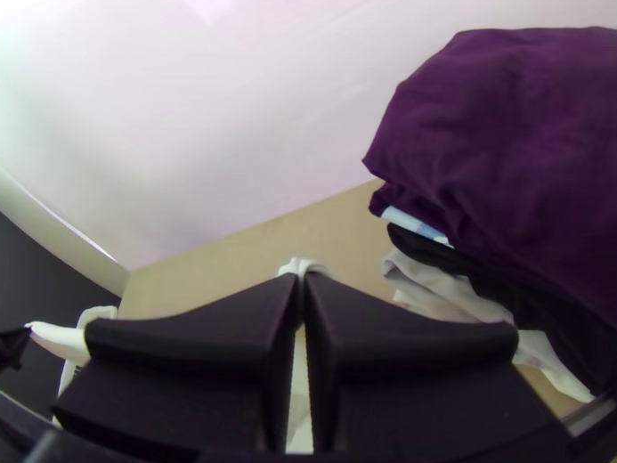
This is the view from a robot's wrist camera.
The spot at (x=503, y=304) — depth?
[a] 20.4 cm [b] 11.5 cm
a

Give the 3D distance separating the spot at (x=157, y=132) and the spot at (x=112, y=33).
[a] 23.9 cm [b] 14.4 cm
a

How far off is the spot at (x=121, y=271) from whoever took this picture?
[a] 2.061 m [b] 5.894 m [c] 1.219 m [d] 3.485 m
c

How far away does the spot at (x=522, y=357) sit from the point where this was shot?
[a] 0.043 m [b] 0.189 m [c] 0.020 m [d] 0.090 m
b

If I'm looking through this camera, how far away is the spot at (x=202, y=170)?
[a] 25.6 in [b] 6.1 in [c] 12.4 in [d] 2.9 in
a

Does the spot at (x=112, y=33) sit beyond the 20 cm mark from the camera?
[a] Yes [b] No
a

